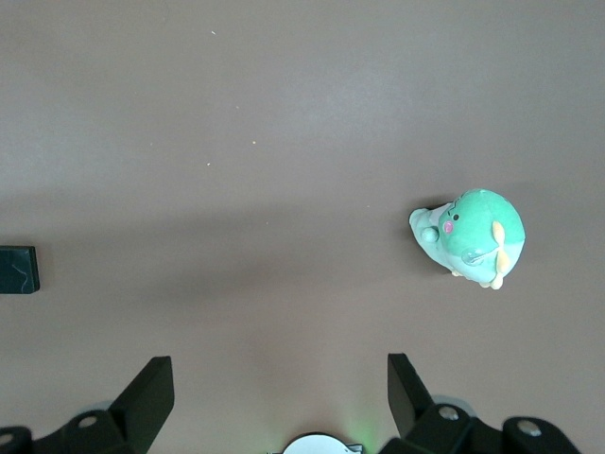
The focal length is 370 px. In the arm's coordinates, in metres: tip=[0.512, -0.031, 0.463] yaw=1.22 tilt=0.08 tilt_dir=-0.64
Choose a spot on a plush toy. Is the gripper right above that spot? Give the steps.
Plush toy: pixel (474, 235)
Spot straight below the gripper: (302, 210)
Gap right in the image ≈ 0.219 m
Gap up in the image ≈ -0.009 m
Image right, in the arm's axes = (cos(yaw), sin(yaw)) = (cos(1.22), sin(1.22)) = (0.344, 0.939)
Image up, in the arm's axes = (-sin(yaw), cos(yaw)) = (-0.939, 0.344)
Move = gap right × image right + gap up × image up = 0.219 × (0.344, 0.939) + (-0.009) × (-0.939, 0.344) = (0.084, 0.203) m
Target = tip + move = (0.512, -0.031) + (0.084, 0.203) = (0.596, 0.172) m
Distance to move = √(0.084² + 0.203²) = 0.220 m
Lined up (within 0.02 m)? 0.220 ≥ 0.02, so no
